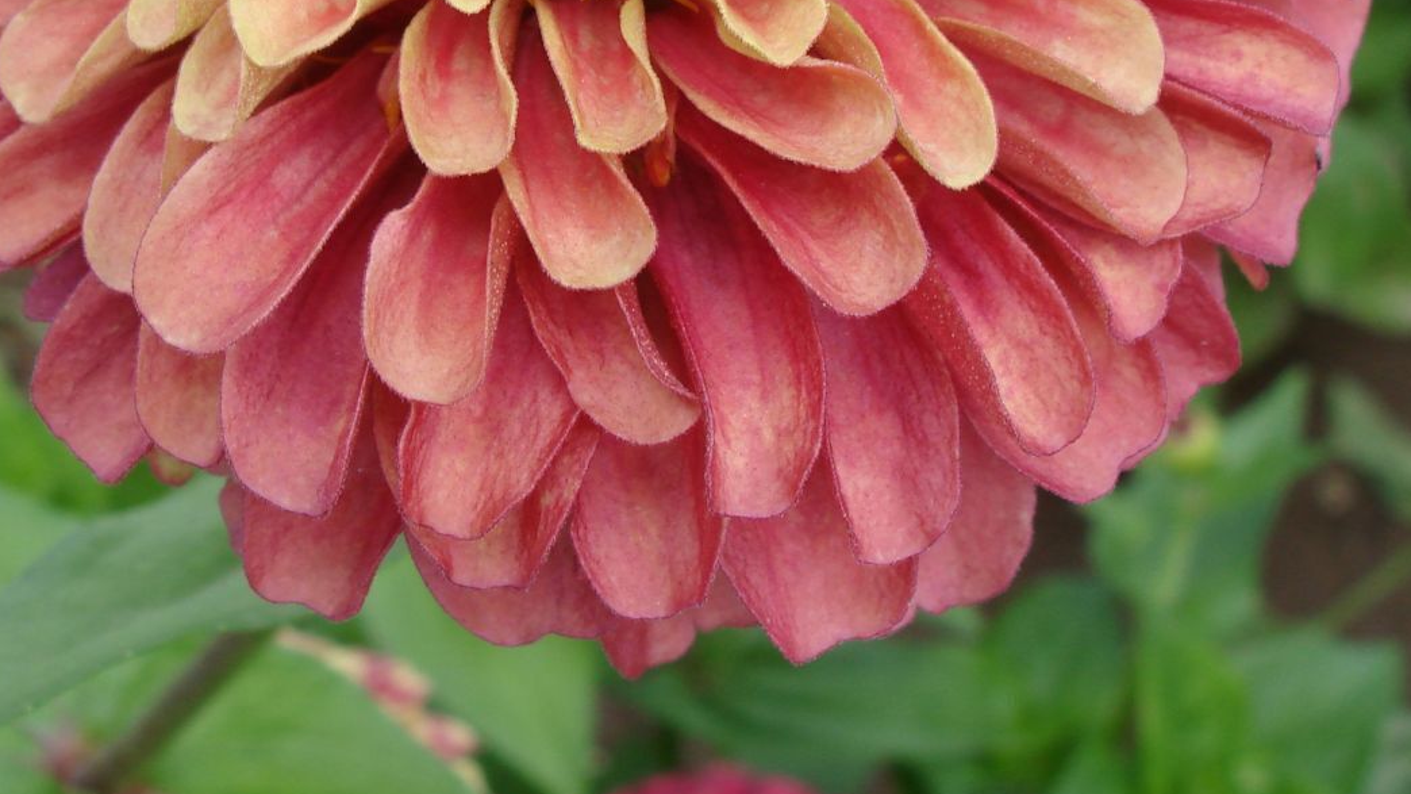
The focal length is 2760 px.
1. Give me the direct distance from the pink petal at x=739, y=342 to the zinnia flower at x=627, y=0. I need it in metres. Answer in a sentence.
I get 0.018 metres.
